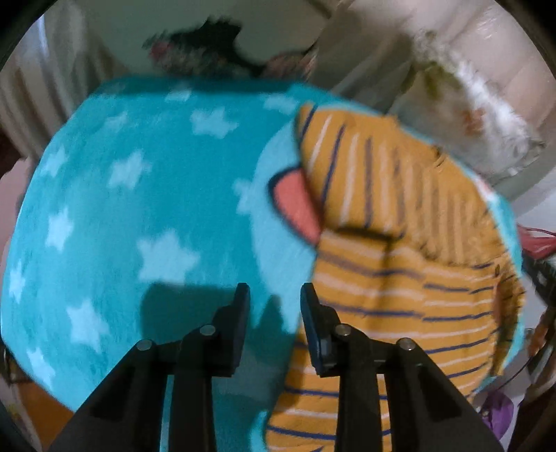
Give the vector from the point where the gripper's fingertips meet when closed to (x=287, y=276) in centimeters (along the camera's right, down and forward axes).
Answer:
(1.1, 0.6, 6.5)

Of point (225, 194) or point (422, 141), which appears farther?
point (422, 141)

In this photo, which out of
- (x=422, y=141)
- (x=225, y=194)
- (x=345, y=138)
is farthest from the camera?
(x=422, y=141)

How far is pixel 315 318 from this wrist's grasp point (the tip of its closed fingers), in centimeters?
4.7

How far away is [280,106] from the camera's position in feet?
0.90

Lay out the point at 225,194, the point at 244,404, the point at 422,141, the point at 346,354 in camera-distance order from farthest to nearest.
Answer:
1. the point at 422,141
2. the point at 225,194
3. the point at 244,404
4. the point at 346,354

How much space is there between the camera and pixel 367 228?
0.655 feet

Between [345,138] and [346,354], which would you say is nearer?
[346,354]

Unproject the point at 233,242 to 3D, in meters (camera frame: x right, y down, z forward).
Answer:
(-0.039, 0.010, 0.197)

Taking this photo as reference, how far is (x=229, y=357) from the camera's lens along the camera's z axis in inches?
3.03

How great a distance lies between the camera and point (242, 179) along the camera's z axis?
22.1 centimetres

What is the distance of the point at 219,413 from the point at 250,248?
163 millimetres

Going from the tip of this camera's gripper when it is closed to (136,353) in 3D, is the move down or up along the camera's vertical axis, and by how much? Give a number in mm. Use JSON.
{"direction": "down", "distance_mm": 19}

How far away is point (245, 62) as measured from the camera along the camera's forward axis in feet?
0.72

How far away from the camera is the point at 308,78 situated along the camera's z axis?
29.6 centimetres

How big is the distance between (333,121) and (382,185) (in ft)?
0.38

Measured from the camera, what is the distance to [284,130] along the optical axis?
25.7 cm

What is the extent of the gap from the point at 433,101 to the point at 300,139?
271mm

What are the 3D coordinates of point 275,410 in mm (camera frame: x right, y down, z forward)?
(1, 161, 145)

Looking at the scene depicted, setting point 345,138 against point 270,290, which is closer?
point 270,290

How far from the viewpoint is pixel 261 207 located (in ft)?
0.70

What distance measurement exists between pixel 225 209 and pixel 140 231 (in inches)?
3.55

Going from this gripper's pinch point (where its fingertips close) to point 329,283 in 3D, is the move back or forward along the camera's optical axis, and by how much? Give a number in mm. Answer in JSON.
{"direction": "forward", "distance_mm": 60}

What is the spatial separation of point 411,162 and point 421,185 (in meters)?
0.04

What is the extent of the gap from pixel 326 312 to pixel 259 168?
180 mm

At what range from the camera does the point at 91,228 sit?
0.17 meters

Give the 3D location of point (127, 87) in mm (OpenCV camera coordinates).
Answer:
(-258, -252, 242)
